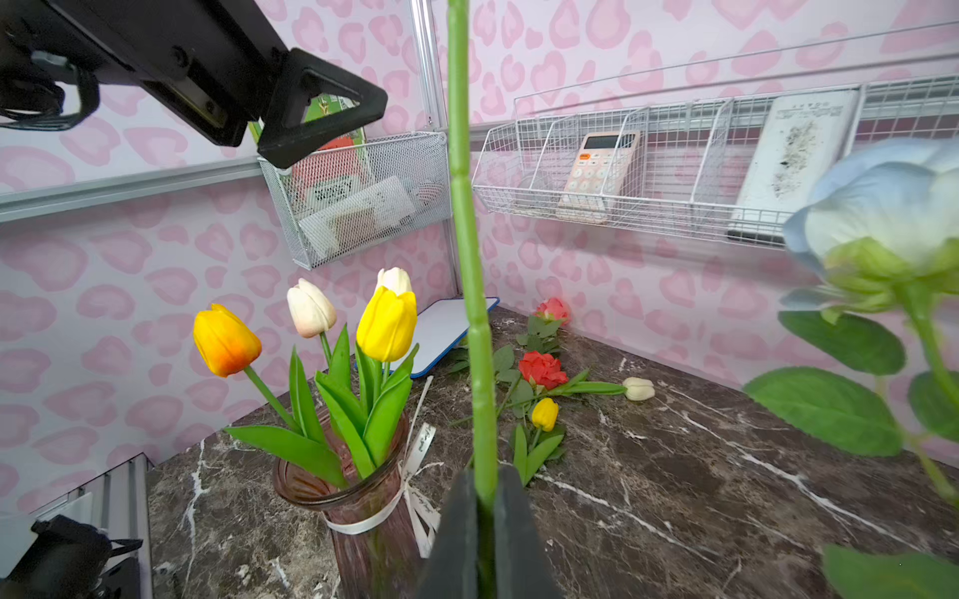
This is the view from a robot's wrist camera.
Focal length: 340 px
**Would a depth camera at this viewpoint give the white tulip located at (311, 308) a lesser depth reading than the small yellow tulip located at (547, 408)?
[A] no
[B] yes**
[B] yes

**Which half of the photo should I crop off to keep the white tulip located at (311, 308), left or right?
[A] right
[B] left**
[A] right

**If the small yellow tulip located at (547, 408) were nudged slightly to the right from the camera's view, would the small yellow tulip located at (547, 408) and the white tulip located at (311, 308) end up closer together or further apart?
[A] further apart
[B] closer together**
[A] further apart

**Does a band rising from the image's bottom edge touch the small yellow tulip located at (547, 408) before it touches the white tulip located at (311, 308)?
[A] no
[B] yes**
[B] yes

